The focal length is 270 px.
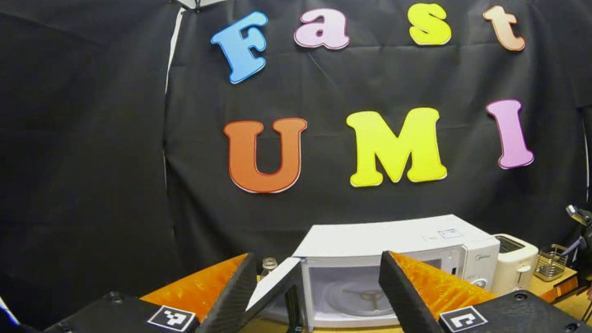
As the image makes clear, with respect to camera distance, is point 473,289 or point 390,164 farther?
point 390,164

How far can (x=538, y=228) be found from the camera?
63.4cm

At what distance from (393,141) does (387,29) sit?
525mm

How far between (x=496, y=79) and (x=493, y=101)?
0.379 ft

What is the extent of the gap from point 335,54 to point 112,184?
0.977 m

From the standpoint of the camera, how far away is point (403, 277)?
0.112 meters

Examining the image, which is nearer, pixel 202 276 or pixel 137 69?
pixel 202 276

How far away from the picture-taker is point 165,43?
90.9cm

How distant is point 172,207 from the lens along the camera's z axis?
960 mm

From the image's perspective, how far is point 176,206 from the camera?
0.963m

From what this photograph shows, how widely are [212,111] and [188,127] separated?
115 millimetres

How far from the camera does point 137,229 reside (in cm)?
79.8

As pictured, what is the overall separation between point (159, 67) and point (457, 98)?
3.850 feet

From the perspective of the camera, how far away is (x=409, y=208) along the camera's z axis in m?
0.817

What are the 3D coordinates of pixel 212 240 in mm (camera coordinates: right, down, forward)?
(-321, 325, 941)

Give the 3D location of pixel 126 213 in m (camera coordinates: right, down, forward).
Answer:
(-0.594, 0.201, 0.771)

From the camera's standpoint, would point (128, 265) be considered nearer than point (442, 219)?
No

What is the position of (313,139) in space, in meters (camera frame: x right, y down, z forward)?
(0.059, -0.106, 0.904)

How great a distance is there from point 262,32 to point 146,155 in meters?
0.732

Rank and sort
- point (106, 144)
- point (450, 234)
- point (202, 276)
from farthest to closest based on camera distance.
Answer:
point (106, 144), point (450, 234), point (202, 276)

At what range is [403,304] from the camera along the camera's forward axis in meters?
0.100

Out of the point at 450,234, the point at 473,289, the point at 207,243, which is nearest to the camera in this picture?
the point at 473,289

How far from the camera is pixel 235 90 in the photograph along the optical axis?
96.8 cm
